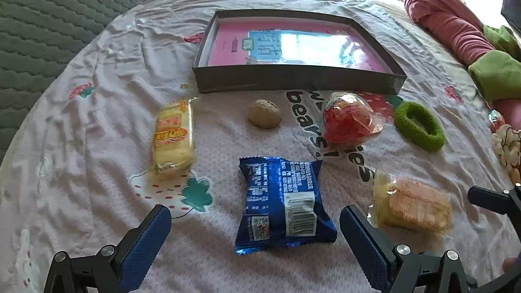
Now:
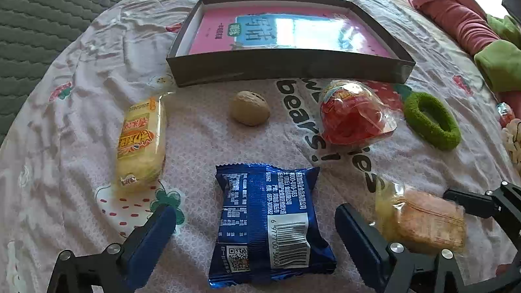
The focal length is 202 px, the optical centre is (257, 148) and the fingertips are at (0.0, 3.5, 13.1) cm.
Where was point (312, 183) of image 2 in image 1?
[316, 172]
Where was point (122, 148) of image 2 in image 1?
[158, 141]
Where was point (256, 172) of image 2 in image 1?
[274, 162]
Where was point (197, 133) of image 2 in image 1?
[221, 133]
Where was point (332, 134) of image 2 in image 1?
[331, 134]
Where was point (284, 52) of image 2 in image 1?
[292, 68]
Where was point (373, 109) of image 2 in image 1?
[364, 115]
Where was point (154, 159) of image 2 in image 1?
[188, 151]
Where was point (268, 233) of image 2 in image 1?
[284, 206]
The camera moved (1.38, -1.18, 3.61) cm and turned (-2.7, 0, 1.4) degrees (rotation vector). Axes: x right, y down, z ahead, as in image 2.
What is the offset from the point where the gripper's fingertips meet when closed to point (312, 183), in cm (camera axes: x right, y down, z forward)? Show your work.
Match in image 1: (316, 172)
Lens distortion: small
Without the rotation = (316, 172) rotated by (2.7, 0, -1.4) degrees = (316, 161)
Parallax in y = 161 − 183 = -22 px
Pixels from centre = 161 − 148 = 13 px
Depth = (focal length × move down − pixels from centre × move ahead) ÷ parallax = (202 × (-1.18) − 13 × 3.61) ÷ (-22) = (-238.36 − 46.93) ÷ (-22) = -285.29 ÷ (-22) = 13.0 cm
Right of the camera ≈ 3.7 cm
Down from the camera ≈ 2.3 cm
From the fingertips = (right, down, depth) − fingertips = (3.7, 2.3, 13.0) − (0.0, 3.5, 13.1) = (3.7, -1.2, -0.1) cm
Is that point where the fingertips would close? maybe
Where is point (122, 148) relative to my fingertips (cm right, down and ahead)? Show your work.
Match in image 1: (158, 141)
Lens distortion: too large to triangulate
Depth by eye ≈ 12.8 cm
Right of the camera ≈ -10.2 cm
Down from the camera ≈ 0.0 cm
From the fingertips = (right, down, depth) − fingertips = (-10.2, 0.0, 12.8) − (0.0, 3.5, 13.1) = (-10.2, -3.5, -0.3) cm
Is that point where the fingertips would close? no
